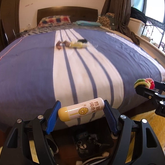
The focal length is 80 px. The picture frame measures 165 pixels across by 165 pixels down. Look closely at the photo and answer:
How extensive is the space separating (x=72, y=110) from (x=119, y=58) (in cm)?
31.1

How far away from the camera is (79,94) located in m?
0.19

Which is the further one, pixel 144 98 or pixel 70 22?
pixel 70 22

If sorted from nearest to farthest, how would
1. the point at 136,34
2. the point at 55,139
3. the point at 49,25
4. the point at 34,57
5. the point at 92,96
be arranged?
the point at 92,96, the point at 34,57, the point at 55,139, the point at 136,34, the point at 49,25

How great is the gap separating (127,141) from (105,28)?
183.7 cm

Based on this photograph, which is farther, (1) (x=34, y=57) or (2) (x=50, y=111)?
(1) (x=34, y=57)

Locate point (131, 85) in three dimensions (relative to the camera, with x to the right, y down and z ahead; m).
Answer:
(0.171, 0.011, 0.231)

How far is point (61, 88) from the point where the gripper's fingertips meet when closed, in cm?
7.7

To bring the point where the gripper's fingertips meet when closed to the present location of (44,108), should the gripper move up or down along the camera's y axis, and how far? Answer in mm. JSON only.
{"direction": "down", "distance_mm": 31}

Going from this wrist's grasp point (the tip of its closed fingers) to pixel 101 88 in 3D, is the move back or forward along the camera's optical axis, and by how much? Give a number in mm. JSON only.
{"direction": "forward", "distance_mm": 73}

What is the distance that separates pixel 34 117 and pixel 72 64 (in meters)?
0.20

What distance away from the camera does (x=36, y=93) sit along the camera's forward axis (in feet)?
0.56

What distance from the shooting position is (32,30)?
95.9cm

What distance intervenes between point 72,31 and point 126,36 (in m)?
0.97

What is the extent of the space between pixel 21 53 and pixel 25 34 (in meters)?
0.82

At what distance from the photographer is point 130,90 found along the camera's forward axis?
22.9cm

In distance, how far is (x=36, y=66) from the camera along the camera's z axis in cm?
23.0

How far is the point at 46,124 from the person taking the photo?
0.07 m

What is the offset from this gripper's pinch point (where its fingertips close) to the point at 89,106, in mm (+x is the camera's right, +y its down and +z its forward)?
(11, -1, -28)

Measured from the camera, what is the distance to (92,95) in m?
0.20

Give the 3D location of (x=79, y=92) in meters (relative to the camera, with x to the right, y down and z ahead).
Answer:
(-0.008, 0.024, 0.190)

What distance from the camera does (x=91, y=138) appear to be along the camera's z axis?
0.47 metres

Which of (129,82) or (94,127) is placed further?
(94,127)

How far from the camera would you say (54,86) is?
0.19 meters

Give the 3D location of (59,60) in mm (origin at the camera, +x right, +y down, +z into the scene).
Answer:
(-81, -80, 263)

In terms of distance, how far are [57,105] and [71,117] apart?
0.090 ft

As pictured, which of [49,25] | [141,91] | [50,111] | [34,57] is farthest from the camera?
[49,25]
